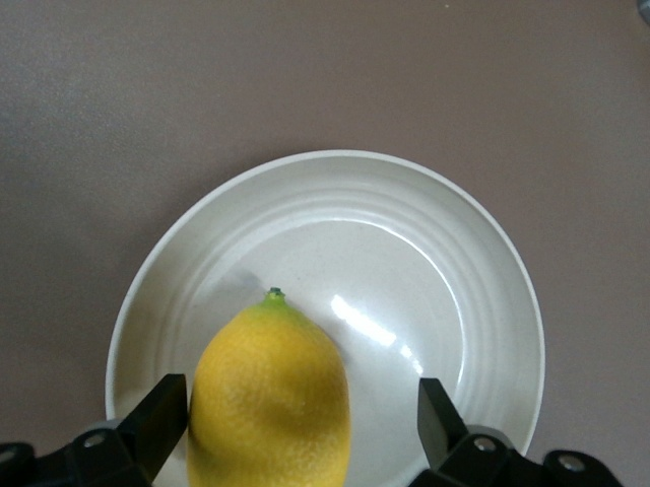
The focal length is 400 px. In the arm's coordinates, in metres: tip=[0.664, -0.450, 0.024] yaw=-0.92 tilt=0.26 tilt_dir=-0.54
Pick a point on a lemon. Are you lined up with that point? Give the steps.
Lemon: pixel (269, 401)
Where the gripper would land: (303, 396)
Gap right in the picture ~ -0.017 m
Gap up in the picture ~ 0.011 m
Picture right, in the arm's axes = (cos(yaw), sin(yaw)) = (cos(-0.92), sin(-0.92)) = (0.606, -0.796)
Picture up, in the arm's axes = (-sin(yaw), cos(yaw)) = (0.796, 0.606)
Move = gap right * picture right + gap up * picture up = -0.017 * (0.606, -0.796) + 0.011 * (0.796, 0.606) = (-0.002, 0.020) m
New position = tip + move = (0.664, -0.450) + (-0.002, 0.020) = (0.662, -0.430) m
Length of the move = sqrt((-0.002)**2 + 0.020**2) = 0.02010 m
Lined up (within 0.02 m)? 0.02010 >= 0.02, so no
